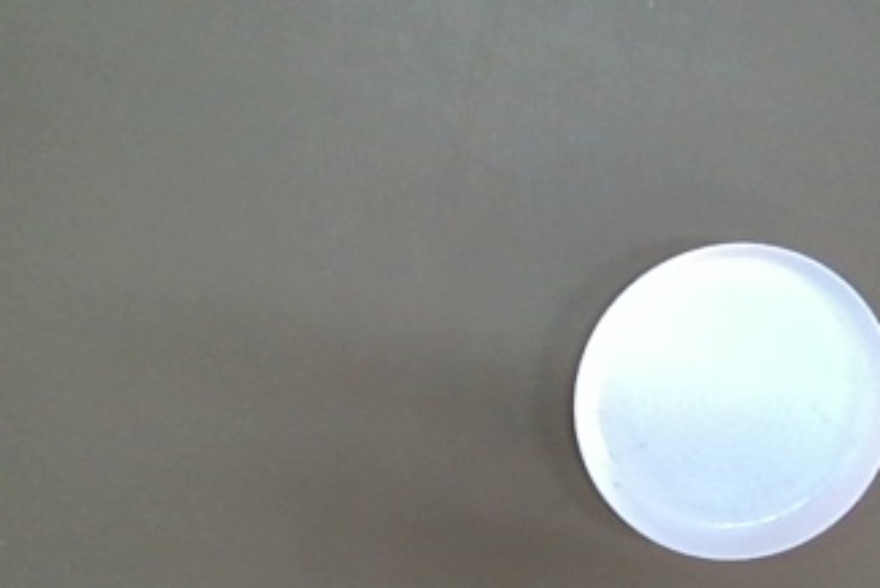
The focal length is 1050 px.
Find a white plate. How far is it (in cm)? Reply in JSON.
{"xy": [737, 380], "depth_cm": 60.6}
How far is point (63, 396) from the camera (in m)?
0.61
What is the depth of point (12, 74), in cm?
58.0
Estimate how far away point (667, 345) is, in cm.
60.1
